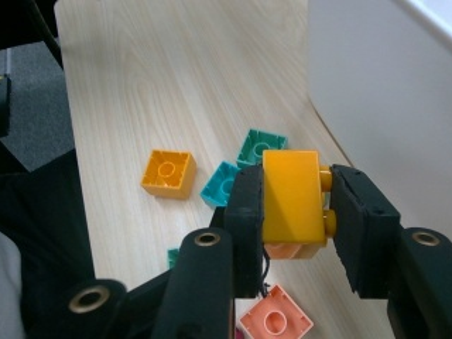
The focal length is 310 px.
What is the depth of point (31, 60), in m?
1.30
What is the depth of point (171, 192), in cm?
23.1
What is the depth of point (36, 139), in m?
1.09
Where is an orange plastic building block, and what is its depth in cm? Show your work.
Position in the image: (170, 173)
Endpoints: (146, 171), (193, 177)
Apparent size = √((193 - 146)² + (177 - 171)²) = 47 px
True size ≈ 3.6 cm
Distance = focal length × true size / apparent size = 310 × 3.6 / 47 = 23.7 cm
